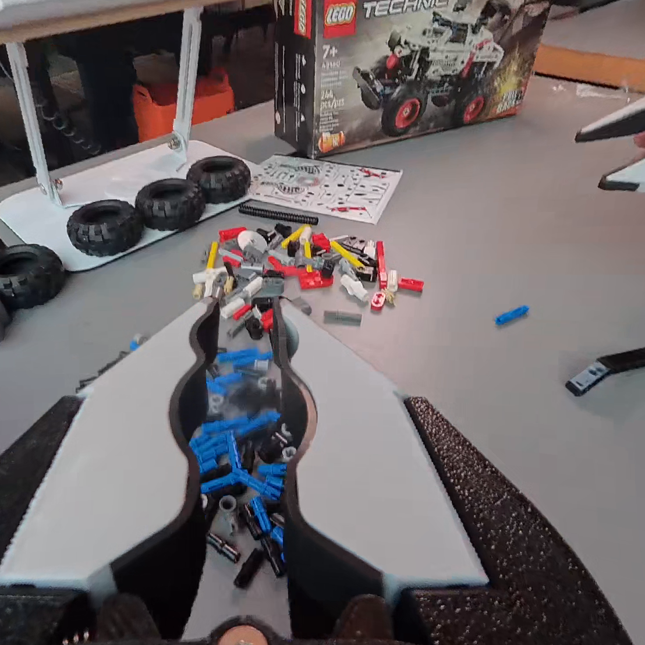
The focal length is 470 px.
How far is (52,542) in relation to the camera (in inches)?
2.36

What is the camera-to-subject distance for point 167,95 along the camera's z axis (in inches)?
83.95

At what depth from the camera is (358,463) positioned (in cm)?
8.1

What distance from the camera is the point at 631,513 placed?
0.22m

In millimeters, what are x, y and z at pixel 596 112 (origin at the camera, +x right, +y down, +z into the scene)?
(293, -228, 597)

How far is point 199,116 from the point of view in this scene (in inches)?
81.79

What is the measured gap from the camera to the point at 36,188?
41.9cm

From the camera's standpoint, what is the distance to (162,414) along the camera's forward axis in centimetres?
8.6

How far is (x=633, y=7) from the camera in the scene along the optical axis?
34.49 inches

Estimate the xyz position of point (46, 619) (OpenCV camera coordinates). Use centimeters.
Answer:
(-3.5, 3.7, 5.1)

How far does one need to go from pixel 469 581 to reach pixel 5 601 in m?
0.06

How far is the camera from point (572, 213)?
41.8 cm

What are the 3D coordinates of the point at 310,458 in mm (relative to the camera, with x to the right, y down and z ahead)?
(-3, 24, 81)
